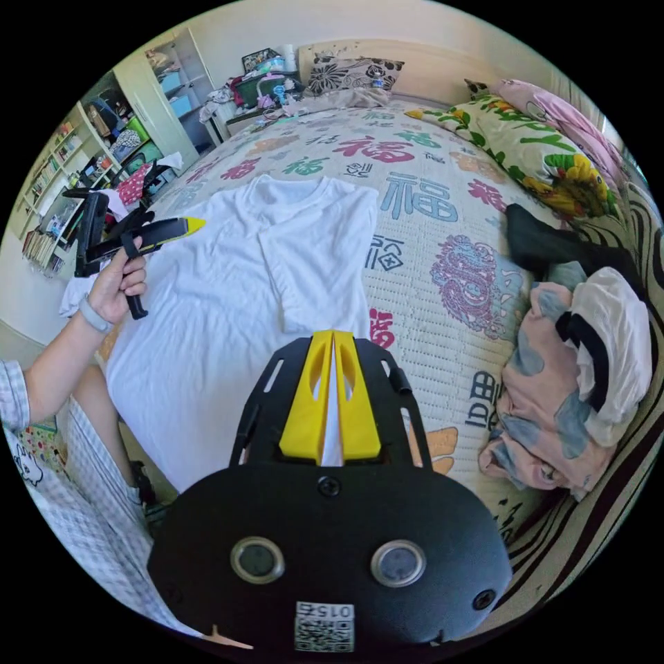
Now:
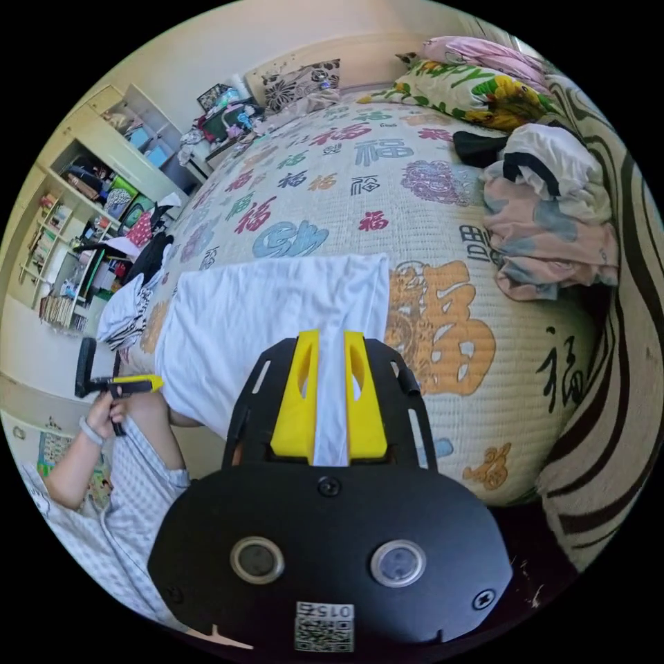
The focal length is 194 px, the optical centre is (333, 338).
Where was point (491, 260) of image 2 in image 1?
[487, 425]
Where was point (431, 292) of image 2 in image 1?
hidden
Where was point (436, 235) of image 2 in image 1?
[444, 383]
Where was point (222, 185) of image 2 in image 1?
[222, 166]
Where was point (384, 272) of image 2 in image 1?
hidden
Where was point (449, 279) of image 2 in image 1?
[433, 449]
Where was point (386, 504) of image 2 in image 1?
on the gripper
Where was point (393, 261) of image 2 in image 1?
hidden
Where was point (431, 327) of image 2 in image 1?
hidden
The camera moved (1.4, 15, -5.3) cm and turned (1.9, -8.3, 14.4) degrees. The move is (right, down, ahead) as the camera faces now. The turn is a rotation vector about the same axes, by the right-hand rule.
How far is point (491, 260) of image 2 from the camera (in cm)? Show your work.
Same point in image 1: (487, 425)
Lens distortion: too large to triangulate
Depth ≈ 18.2 cm
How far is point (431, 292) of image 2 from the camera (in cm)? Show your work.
Same point in image 1: hidden, so can't triangulate
Depth ≈ 19.4 cm
